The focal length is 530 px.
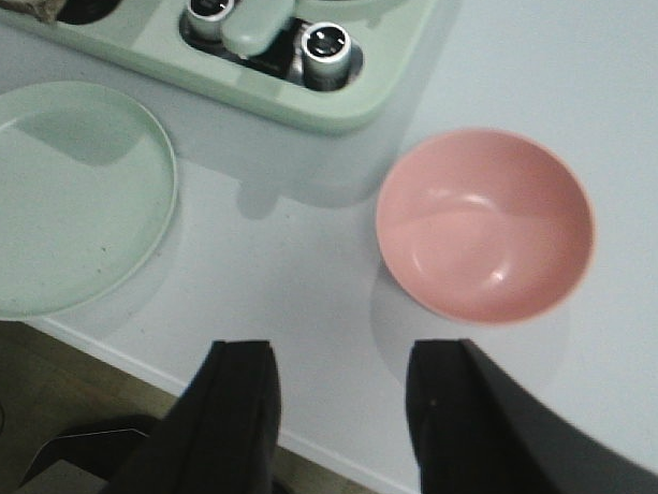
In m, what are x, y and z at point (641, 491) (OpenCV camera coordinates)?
(0.038, 0.029, 0.065)

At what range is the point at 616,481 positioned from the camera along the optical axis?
0.066m

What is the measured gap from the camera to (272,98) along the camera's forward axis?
0.355 meters

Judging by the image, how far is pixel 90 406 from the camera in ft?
3.685

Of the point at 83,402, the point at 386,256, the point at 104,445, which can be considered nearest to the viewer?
the point at 386,256

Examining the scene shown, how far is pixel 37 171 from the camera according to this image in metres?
0.398

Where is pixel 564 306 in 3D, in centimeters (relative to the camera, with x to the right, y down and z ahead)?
(16.3, 4.1, 36.9)

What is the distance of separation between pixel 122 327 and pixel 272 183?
0.481ft

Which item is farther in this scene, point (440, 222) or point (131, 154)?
point (131, 154)

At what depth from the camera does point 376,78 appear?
35.9 cm

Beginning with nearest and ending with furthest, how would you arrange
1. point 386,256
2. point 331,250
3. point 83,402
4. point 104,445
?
point 386,256 → point 331,250 → point 104,445 → point 83,402

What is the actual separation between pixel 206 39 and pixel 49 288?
20.3cm

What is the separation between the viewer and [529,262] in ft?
1.194

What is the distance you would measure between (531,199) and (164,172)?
26.4 centimetres

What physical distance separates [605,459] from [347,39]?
320mm

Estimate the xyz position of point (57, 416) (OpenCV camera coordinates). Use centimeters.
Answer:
(-56.6, 35.2, 112.0)

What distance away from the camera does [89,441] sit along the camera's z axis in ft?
3.234

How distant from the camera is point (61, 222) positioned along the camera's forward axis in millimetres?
385

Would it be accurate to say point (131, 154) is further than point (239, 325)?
Yes

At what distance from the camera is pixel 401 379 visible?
354 millimetres

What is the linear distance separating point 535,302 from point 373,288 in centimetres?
10.7

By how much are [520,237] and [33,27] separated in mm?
388

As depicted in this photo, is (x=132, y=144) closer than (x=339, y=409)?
No
